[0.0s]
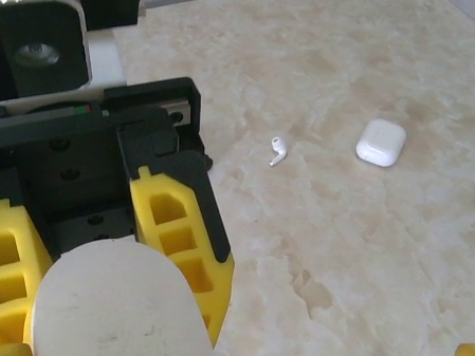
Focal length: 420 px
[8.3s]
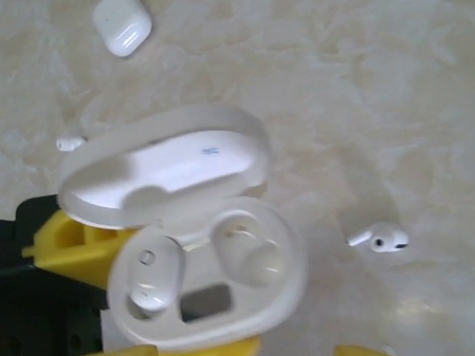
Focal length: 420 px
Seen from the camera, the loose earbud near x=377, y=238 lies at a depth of 20.9 cm.
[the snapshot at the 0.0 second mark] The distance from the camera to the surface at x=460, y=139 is 47.1 cm.
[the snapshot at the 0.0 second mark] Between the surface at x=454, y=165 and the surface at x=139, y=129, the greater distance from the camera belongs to the surface at x=454, y=165.
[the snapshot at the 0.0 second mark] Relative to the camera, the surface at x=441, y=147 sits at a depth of 46.3 cm.
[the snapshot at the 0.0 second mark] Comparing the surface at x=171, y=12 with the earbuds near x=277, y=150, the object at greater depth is the surface at x=171, y=12.
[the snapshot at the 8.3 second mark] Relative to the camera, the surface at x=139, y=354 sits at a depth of 8.2 cm.
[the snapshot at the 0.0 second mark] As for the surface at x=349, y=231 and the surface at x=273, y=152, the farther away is the surface at x=273, y=152.
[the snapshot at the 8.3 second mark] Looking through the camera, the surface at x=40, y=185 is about 37.4 cm away.
